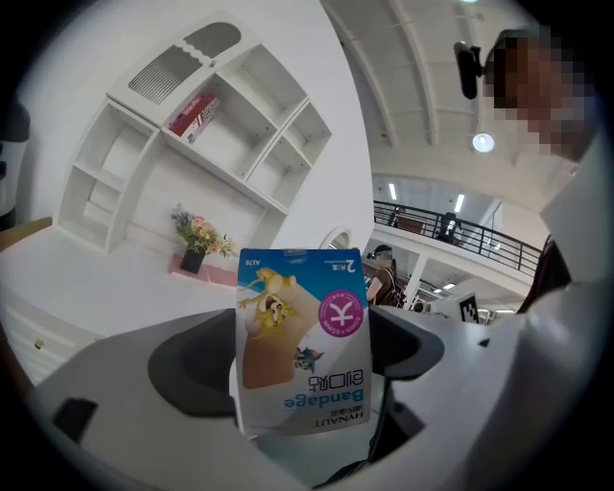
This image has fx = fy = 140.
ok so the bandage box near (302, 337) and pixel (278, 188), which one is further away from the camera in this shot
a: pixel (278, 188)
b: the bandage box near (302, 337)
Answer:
a: pixel (278, 188)
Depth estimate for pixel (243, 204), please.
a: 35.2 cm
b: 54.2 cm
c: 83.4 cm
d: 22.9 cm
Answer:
c: 83.4 cm
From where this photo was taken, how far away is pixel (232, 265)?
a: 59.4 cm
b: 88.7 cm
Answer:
b: 88.7 cm
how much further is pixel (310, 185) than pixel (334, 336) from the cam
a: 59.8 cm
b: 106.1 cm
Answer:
b: 106.1 cm
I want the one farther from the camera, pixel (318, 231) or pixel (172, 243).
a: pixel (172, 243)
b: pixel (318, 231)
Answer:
b: pixel (318, 231)
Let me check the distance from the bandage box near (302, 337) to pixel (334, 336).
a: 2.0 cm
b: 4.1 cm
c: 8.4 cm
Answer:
a: 2.0 cm
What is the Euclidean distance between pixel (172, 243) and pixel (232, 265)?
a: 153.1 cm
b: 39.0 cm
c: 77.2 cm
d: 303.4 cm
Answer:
b: 39.0 cm
